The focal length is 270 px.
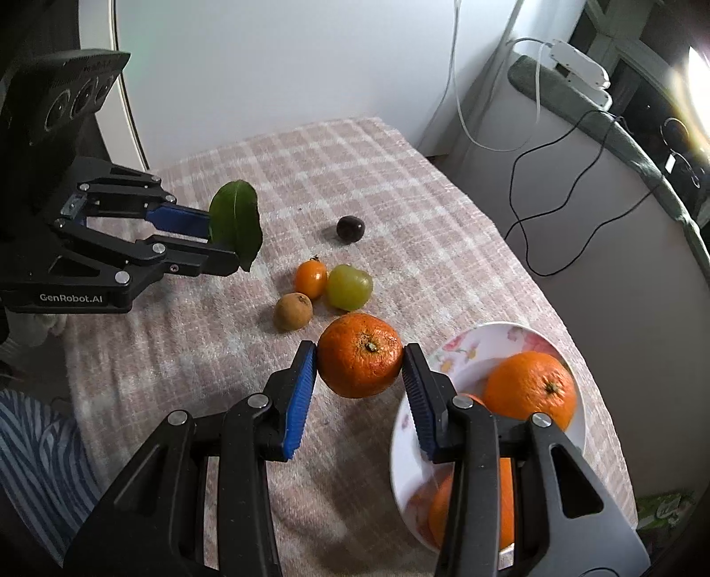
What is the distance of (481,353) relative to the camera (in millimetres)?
177

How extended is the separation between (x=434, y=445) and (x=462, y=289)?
186mm

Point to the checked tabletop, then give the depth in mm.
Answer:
(400, 187), 287 mm

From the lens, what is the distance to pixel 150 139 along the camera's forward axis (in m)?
0.230

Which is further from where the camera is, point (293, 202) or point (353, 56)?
point (353, 56)

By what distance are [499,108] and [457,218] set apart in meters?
0.368

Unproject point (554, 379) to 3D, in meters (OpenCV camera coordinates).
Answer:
(0.126, 0.063, 0.132)

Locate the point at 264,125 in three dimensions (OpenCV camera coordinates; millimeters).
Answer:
(-127, -213, 318)

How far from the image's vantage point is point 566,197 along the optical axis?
14.67 inches

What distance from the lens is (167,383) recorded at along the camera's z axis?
0.474 feet

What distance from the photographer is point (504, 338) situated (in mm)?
180

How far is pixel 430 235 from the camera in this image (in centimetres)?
25.8

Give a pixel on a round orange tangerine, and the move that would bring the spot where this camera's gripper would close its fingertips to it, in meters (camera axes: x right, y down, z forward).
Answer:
(360, 354), offset (0.001, -0.007, -0.024)

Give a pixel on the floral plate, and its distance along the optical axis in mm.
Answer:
[471, 351], 174 mm

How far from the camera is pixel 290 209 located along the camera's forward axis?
0.796ft

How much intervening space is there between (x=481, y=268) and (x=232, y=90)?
13.83 inches

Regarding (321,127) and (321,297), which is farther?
(321,127)

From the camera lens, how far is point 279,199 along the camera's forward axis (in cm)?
24.7

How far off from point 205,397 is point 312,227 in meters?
0.164

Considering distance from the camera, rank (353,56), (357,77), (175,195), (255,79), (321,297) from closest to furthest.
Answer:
(321,297)
(175,195)
(255,79)
(353,56)
(357,77)
